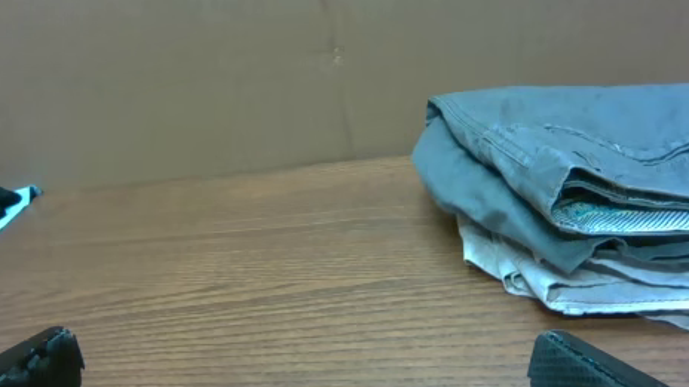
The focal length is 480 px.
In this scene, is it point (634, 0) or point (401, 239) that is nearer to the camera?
point (401, 239)

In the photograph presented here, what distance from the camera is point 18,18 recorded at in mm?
593

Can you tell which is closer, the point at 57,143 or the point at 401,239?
the point at 401,239

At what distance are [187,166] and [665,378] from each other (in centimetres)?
58.6

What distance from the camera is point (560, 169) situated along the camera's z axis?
0.30 m

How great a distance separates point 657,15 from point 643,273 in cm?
35.5

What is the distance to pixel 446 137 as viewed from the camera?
455mm

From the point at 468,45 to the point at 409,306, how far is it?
333mm

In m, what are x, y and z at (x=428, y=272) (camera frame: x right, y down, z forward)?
(0.069, 0.066, 0.414)

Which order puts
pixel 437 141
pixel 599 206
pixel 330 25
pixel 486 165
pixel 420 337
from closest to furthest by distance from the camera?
pixel 599 206
pixel 420 337
pixel 486 165
pixel 437 141
pixel 330 25

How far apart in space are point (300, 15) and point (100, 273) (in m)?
0.37

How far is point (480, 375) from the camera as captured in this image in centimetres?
31.4

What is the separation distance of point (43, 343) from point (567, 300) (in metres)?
0.32

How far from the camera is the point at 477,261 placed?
391mm

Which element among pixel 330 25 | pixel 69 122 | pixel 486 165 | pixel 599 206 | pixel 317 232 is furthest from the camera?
pixel 69 122

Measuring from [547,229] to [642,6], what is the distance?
362 millimetres

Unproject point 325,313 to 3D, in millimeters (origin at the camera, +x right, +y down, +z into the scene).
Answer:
(-16, 96, 388)

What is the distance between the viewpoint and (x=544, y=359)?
0.311 ft

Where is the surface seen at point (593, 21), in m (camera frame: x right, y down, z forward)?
(0.271, -0.189, 0.542)

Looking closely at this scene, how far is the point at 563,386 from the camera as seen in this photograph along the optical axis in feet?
0.29

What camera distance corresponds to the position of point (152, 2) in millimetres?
566

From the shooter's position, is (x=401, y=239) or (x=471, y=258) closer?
(x=471, y=258)

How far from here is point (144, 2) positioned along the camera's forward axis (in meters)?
0.57
